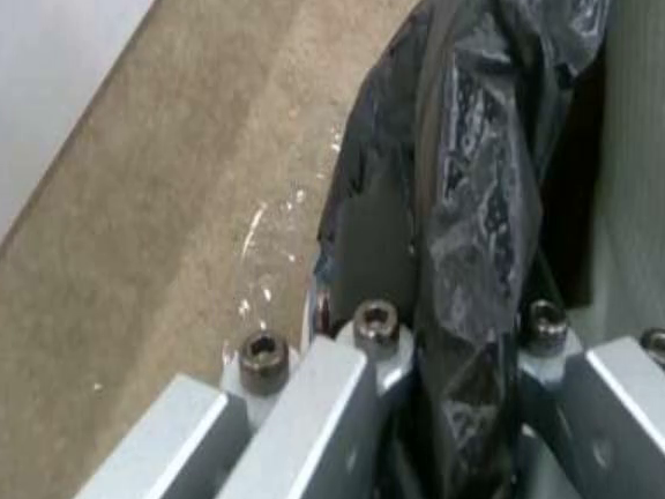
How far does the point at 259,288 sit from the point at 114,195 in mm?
152

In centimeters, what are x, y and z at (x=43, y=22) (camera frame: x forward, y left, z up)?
(45.9, 23.2, 13.8)

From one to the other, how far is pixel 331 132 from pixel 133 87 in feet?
0.672

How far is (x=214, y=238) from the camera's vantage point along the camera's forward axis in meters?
0.534

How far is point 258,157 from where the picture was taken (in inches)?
22.33

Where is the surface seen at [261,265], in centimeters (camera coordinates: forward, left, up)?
(52.9, 6.4, -1.0)

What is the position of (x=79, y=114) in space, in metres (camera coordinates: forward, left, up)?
(0.543, 0.238, 0.096)

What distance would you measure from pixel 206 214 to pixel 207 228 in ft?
0.037

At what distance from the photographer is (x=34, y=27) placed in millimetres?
451

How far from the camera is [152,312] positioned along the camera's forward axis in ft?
1.660

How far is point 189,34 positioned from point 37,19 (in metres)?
0.181

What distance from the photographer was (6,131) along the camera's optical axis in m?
0.460

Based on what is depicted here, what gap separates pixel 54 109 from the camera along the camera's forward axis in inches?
19.99

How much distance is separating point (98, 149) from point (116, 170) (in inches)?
0.99

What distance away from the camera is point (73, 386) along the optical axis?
481 mm

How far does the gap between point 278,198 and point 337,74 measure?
0.441 ft

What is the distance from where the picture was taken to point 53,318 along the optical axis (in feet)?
1.631

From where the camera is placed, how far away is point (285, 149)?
57.3 centimetres
